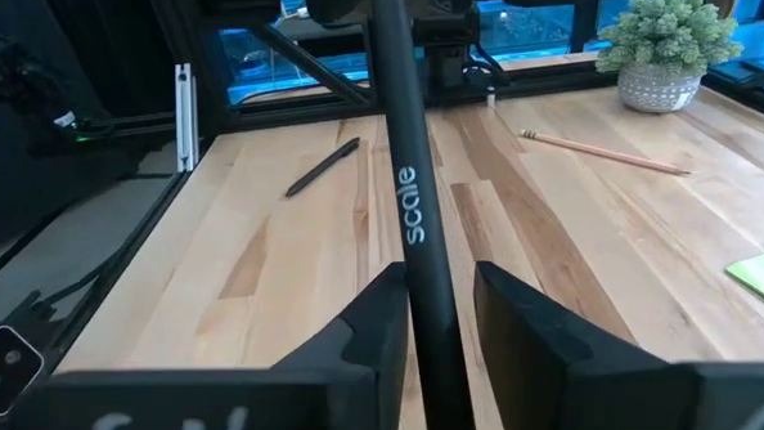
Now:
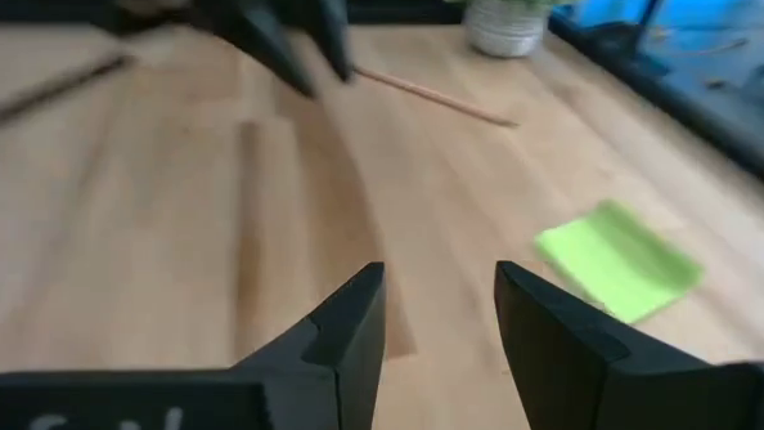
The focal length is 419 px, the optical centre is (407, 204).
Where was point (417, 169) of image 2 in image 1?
[605, 214]
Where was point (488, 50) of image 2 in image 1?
[644, 108]
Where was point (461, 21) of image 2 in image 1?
[613, 85]
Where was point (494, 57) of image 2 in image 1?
[650, 113]
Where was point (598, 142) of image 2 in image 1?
out of view
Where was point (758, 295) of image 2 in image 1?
out of view
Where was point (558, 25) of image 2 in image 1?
[713, 79]
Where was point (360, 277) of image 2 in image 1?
on the gripper
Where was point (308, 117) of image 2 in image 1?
[503, 178]
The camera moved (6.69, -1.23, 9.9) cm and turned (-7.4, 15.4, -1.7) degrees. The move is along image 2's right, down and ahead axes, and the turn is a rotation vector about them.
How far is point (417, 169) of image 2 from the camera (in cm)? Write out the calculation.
Match in image 1: (605, 214)
Lens distortion: small
Corrected for the turn = (605, 214) rotated by (7.4, -15.4, 1.7) degrees = (481, 165)
Parallax in x = 481 − 417 = 64 px
Pixels from centre = 481 − 407 = 74 px
Depth = (focal length × move right − pixels from centre × move ahead) ÷ parallax = (419 × 6.69 − 74 × 9.9) ÷ 64 = (2803.11 − 732.6) ÷ 64 = 2070.51 ÷ 64 = 32.4 cm
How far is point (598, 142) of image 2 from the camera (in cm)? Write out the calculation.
Match in image 1: out of view, so can't triangulate
Depth by eye ≈ 36.8 cm
